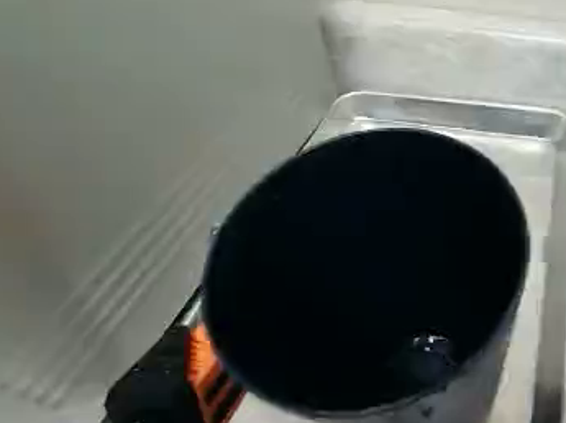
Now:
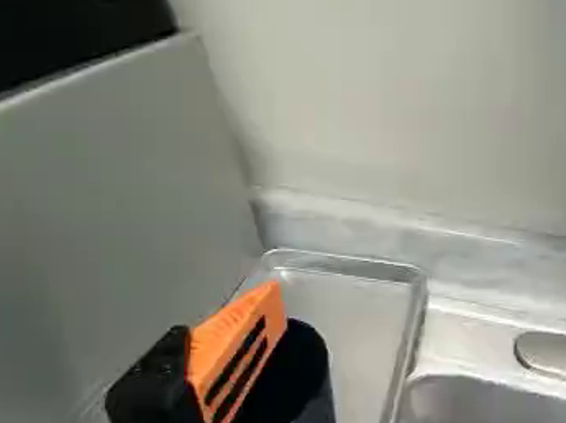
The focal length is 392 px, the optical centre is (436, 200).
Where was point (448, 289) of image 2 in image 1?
out of view
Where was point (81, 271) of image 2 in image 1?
[23, 42]
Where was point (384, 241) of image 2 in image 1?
[516, 73]
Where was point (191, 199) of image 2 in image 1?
out of view
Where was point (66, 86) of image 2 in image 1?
out of view
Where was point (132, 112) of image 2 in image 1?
out of view
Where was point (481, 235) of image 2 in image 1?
out of view
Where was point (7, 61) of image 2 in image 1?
out of view
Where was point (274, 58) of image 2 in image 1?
out of view
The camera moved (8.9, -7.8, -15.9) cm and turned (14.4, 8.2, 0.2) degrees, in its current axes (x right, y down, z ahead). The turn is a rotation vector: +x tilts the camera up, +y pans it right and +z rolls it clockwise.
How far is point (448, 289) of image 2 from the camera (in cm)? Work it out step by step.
Same point in image 1: out of view, so can't triangulate
Depth ≈ 54.6 cm
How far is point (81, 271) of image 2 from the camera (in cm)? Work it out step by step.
Same point in image 1: (23, 42)
Lens distortion: too large to triangulate
Depth ≈ 29.1 cm
